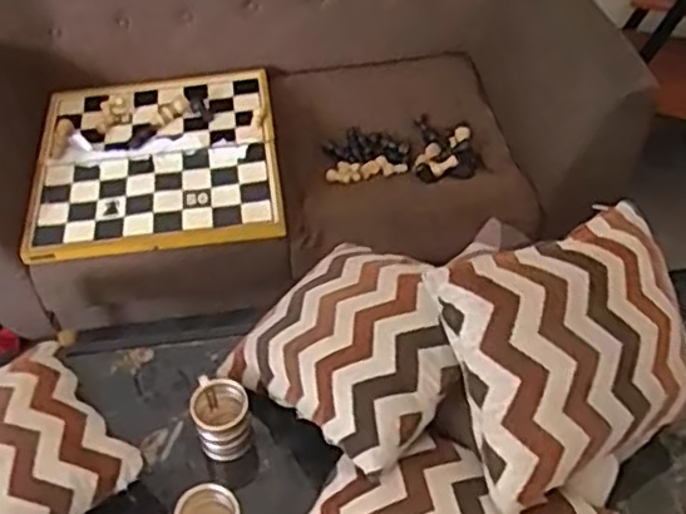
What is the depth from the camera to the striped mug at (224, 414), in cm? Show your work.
Edge pixels: (220, 378), (220, 462)
Actual size parallel to the image plane: about 11.5 cm
Size in pixels = 462 - 378 = 84 px
Focal length: about 770 px
Depth = focal length * actual size / size in pixels = 770 * 11.5 / 84 = 105.4 cm
